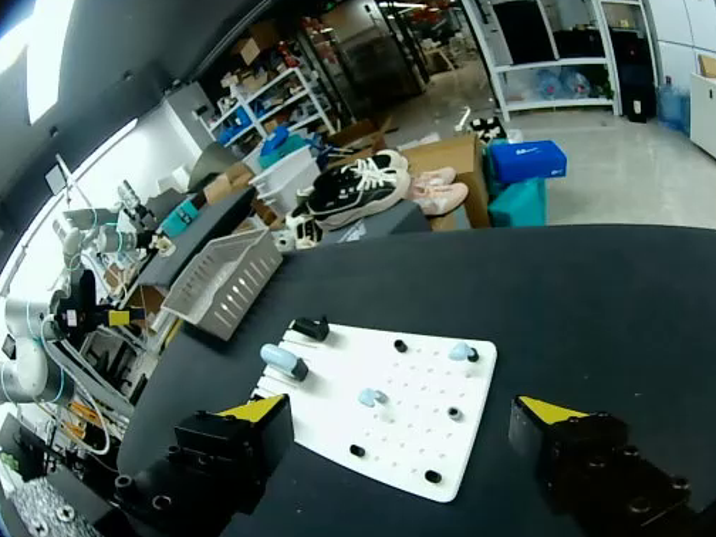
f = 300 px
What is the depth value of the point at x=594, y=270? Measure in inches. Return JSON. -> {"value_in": 10.1}
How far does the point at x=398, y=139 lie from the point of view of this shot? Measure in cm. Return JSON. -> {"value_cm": 309.3}
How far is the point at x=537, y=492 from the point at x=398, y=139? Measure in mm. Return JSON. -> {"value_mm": 3364}
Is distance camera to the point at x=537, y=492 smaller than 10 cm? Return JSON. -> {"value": false}
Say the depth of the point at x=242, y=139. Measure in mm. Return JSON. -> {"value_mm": 4131}
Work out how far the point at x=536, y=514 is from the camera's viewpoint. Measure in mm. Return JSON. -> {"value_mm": 138}
